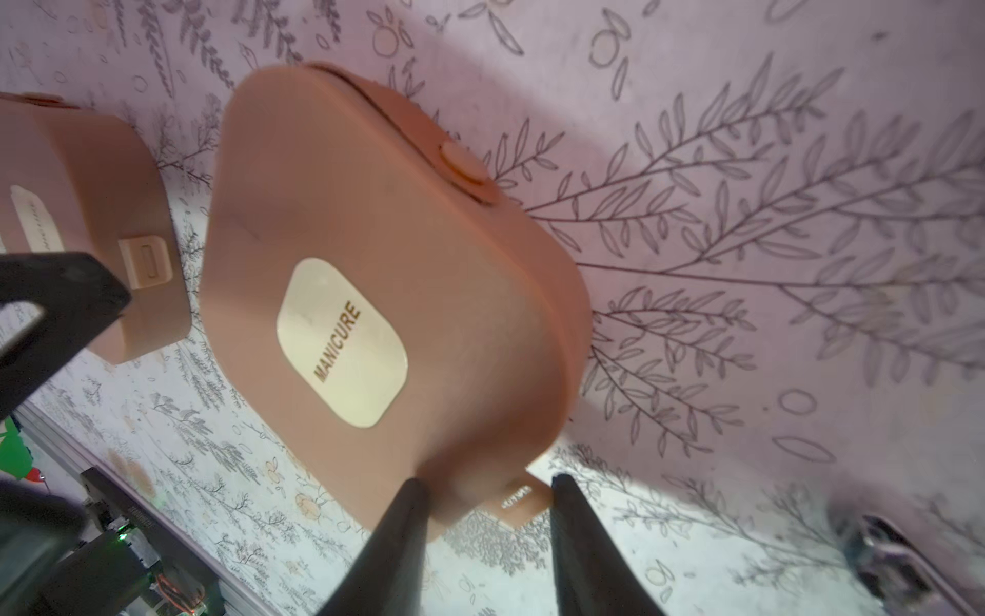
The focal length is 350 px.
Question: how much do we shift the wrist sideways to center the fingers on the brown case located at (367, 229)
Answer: Roughly 2.8 cm to the left for the brown case located at (367, 229).

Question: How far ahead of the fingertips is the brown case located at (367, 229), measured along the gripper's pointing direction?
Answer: 1.4 cm forward.

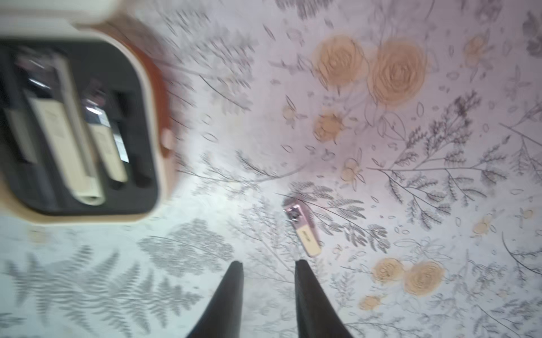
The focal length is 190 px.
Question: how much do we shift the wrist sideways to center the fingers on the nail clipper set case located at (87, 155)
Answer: Roughly 11.5 cm to the left for the nail clipper set case located at (87, 155).

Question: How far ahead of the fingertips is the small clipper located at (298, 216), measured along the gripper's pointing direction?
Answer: 5.3 cm forward.

